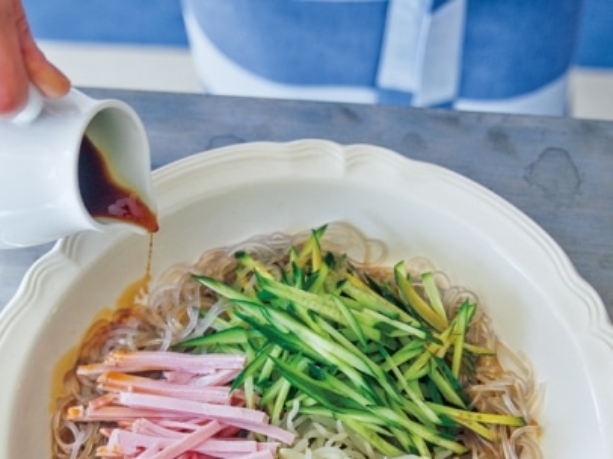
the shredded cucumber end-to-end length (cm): 16
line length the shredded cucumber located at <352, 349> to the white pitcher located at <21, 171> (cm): 17
